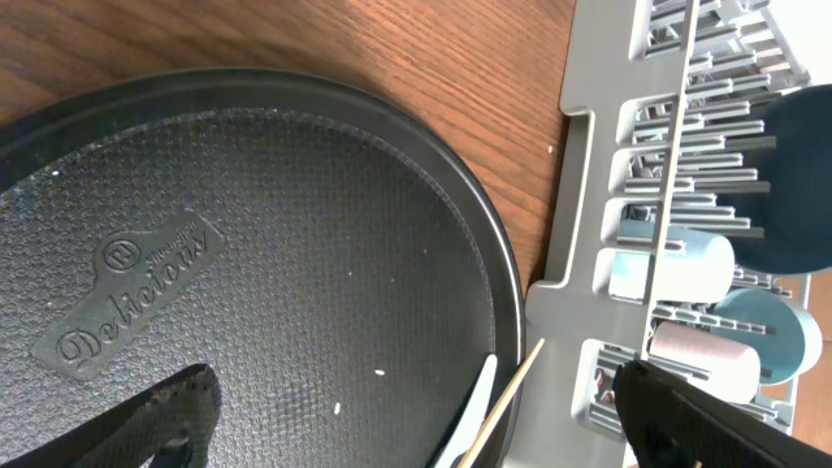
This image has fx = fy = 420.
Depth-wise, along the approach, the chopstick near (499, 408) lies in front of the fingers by 0.153m.
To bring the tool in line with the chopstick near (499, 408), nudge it right.
